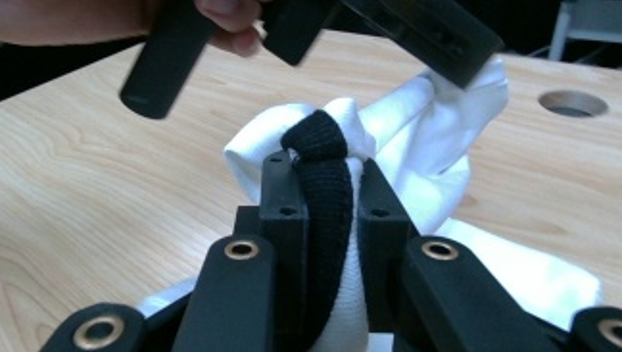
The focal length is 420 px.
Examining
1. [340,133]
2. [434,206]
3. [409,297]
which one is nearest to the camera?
[409,297]

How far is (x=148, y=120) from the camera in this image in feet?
1.338

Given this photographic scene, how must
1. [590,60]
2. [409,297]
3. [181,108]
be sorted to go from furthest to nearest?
[590,60], [181,108], [409,297]

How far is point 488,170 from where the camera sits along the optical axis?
0.307 m

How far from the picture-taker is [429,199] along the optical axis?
198 millimetres

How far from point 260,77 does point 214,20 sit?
1.036 ft

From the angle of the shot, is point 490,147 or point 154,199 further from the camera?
point 490,147

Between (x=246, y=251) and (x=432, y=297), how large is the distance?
31 millimetres

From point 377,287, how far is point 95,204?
0.932ft

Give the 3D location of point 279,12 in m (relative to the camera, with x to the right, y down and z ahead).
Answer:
(-0.012, -0.064, 0.159)

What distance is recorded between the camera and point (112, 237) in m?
0.276

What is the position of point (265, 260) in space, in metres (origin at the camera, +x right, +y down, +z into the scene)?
(-0.007, 0.014, 0.067)

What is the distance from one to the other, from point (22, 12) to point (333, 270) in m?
0.128

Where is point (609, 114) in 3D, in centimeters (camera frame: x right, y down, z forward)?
(24.0, -5.0, 35.5)

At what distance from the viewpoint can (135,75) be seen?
6.61 inches

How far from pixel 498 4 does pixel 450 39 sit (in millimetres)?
2048

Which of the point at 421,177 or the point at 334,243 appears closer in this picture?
the point at 334,243

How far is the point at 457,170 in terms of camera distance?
213mm

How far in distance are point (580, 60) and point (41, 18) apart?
2.104m

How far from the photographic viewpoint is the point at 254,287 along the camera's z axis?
0.062 metres

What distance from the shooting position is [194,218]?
11.20 inches

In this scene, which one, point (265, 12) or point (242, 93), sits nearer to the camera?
point (265, 12)

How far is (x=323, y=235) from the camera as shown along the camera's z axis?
8.5 centimetres
